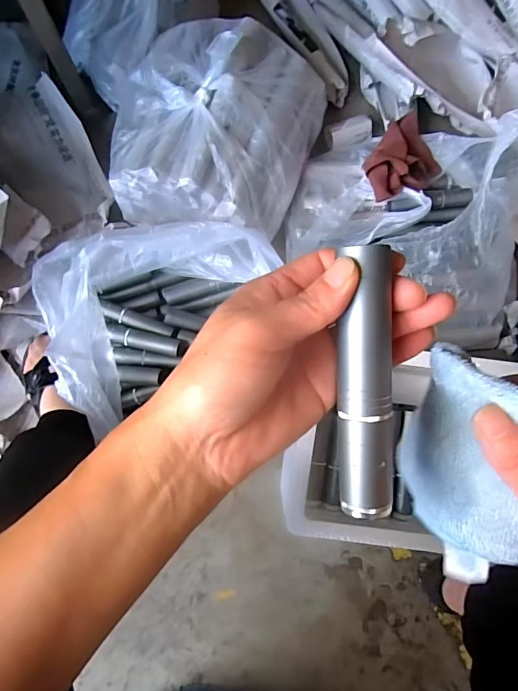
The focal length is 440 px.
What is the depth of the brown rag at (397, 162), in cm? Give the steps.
Edges: (391, 122), (421, 190)
Physical size ≈ 11.0 cm
Apparent size = √((421 − 391)² + (190 − 122)²) = 74 px
Depth = focal length × physical size ÷ apparent size = 440 × 11.0 ÷ 74 = 65.4 cm
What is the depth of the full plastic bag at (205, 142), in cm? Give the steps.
Edges: (219, 18), (219, 222)
Physical size ≈ 30.3 cm
Apparent size = 222 − 18 = 204 px
Depth = focal length × physical size ÷ apparent size = 440 × 30.3 ÷ 204 = 65.4 cm
